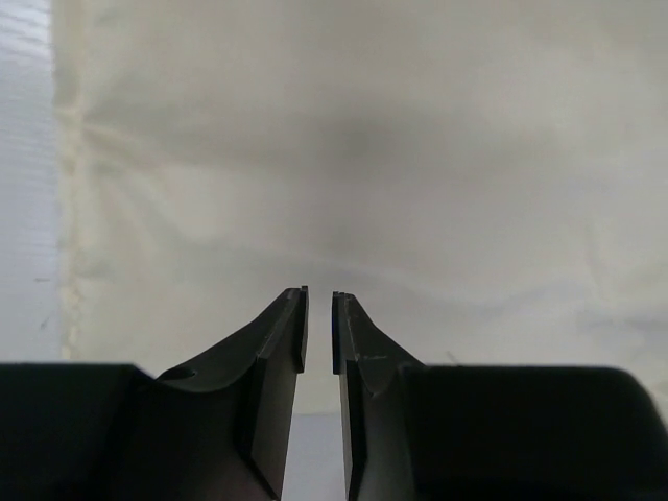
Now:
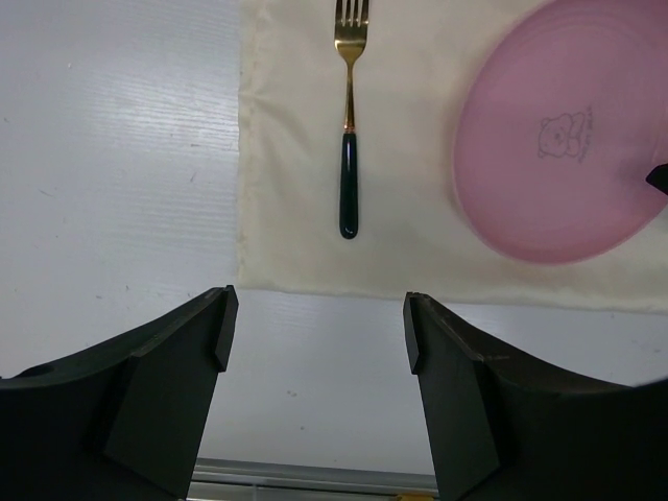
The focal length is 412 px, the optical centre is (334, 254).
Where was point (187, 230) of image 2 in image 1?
hidden
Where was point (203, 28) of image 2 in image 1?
[14, 99]
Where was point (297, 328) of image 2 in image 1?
hidden
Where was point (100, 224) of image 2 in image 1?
out of view
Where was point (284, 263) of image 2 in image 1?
hidden
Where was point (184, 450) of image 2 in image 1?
on the gripper
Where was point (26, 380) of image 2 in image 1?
on the gripper
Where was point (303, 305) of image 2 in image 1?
hidden
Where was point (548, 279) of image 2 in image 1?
hidden
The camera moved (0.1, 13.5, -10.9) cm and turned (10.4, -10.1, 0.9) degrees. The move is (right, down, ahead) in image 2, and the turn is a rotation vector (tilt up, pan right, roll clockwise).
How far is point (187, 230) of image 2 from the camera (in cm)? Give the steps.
Same point in image 1: hidden, so can't triangulate
Depth ≈ 33.2 cm
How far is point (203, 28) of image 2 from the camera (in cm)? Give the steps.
Same point in image 1: (14, 99)
Lens distortion: small
Corrected for the turn = (14, 99) rotated by (-10.4, 10.1, -0.9) degrees = (127, 195)
Parallax in y = 195 − 28 = 167 px
Pixels from centre = 195 − 254 = -59 px
Depth = (focal length × move down − pixels from centre × move ahead) ÷ parallax = (412 × 13.5 − (-59) × (-10.9)) ÷ 167 = (5562 − 643.1) ÷ 167 = 4918.9 ÷ 167 = 29.5 cm
